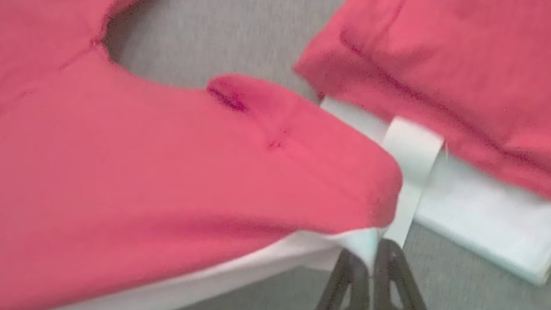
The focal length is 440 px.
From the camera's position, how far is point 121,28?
11.37 inches

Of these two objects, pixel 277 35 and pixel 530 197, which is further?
pixel 277 35

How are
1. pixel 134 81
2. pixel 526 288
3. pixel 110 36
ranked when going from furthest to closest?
1. pixel 110 36
2. pixel 134 81
3. pixel 526 288

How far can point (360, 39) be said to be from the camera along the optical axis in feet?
0.715

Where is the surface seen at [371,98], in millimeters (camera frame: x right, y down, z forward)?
(49, -29, 226)

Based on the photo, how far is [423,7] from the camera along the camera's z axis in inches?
8.60

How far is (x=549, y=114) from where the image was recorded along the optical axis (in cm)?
19.4

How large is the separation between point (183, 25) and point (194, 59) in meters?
0.027

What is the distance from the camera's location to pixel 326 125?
176mm

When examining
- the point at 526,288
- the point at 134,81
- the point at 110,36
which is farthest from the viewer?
the point at 110,36

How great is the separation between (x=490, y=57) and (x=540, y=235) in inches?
3.58

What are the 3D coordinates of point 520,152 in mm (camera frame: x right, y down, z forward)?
(115, -3, 192)

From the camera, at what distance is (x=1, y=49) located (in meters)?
0.272

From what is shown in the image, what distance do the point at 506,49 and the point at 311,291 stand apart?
152 mm

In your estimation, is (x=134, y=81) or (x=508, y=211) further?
(x=134, y=81)

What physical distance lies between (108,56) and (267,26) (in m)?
0.087

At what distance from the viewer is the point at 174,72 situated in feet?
0.878

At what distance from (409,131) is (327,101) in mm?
49

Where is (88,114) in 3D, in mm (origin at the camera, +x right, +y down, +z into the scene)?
(-85, -17, 229)

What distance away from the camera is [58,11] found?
279mm

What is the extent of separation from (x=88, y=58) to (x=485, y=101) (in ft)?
0.677

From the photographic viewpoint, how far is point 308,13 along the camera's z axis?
0.908 feet
